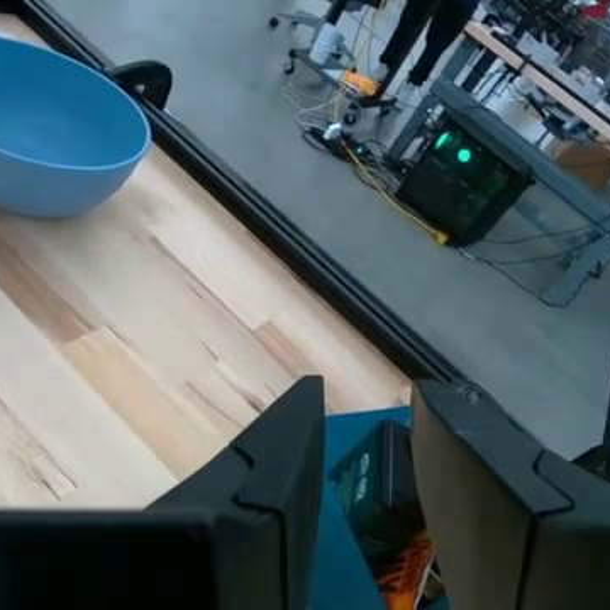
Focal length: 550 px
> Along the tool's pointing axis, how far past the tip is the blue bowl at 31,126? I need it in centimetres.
35.9 centimetres.
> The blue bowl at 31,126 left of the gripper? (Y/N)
Y.
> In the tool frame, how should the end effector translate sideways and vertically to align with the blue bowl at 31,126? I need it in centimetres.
23.8 centimetres left and 3.9 centimetres up.
